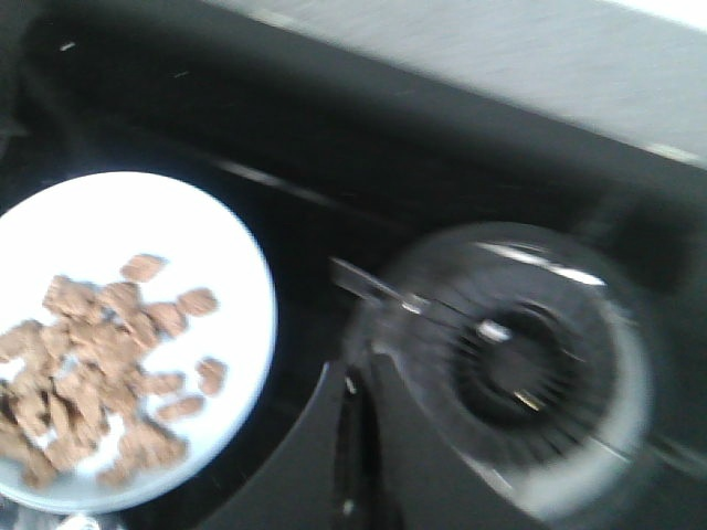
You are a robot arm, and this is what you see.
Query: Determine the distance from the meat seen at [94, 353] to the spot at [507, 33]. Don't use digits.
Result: Three hundred thirty-six millimetres
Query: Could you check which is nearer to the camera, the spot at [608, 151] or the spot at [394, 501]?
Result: The spot at [394, 501]
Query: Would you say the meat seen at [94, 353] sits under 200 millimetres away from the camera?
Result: No
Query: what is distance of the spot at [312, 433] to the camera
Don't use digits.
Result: Eighty-three millimetres
